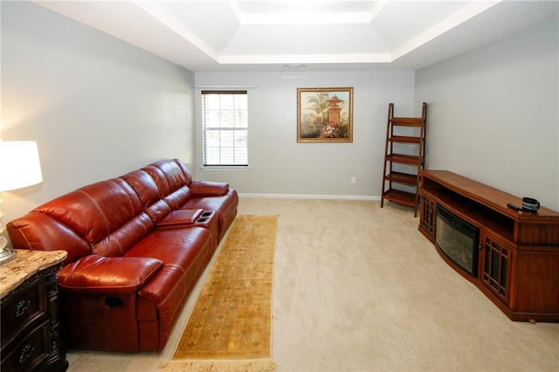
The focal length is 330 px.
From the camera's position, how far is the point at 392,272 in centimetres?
314

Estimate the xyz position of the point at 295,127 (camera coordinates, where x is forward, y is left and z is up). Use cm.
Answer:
(594, -29, 106)

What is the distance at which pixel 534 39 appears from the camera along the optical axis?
2.88 m

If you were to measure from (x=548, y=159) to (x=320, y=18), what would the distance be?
3053 millimetres

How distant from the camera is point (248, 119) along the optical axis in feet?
19.6

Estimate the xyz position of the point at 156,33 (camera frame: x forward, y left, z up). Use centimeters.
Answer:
(324, 122, 152)

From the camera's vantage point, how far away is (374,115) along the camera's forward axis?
575 cm

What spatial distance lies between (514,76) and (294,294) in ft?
9.55

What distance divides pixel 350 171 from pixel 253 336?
424cm

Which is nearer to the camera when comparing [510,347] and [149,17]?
[510,347]

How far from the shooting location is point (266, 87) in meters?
5.87

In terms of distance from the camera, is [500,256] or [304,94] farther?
[304,94]

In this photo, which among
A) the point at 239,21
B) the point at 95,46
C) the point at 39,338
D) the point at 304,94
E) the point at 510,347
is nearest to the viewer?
the point at 39,338

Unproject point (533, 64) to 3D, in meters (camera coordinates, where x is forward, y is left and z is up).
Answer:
(2.89, -2.25, 1.08)

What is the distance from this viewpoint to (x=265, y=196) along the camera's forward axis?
617 cm

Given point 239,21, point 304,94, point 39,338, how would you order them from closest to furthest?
point 39,338
point 239,21
point 304,94

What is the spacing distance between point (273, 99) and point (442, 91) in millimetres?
2740

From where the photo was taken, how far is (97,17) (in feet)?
8.82

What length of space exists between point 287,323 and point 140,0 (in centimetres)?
268

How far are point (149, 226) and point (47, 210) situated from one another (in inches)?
40.0

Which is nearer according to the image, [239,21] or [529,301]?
[529,301]

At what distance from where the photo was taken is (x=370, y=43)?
464cm

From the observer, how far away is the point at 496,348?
6.82ft
